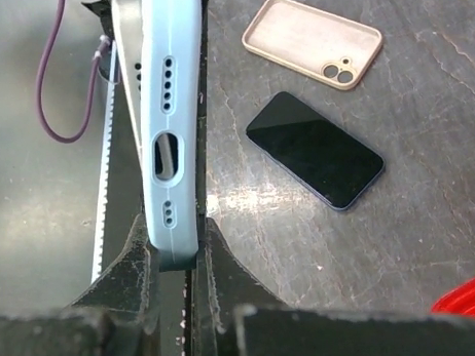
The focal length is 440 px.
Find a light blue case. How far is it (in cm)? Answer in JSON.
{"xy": [168, 73], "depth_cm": 9.0}
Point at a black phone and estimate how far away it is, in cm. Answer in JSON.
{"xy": [328, 160], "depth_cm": 46.3}
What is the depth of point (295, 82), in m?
0.512
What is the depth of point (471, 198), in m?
0.407
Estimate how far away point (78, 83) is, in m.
0.652
